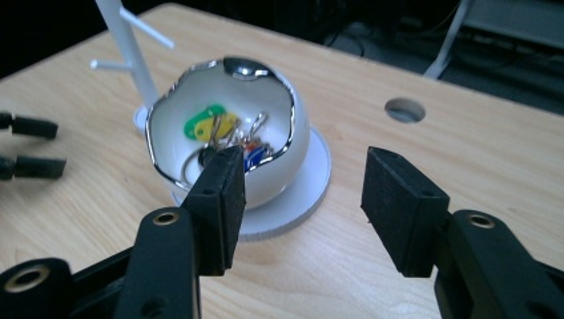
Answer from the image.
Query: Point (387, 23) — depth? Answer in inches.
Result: 58.3 in
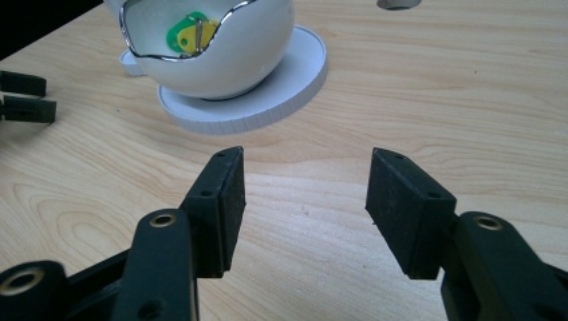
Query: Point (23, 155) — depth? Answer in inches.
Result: 11.0 in
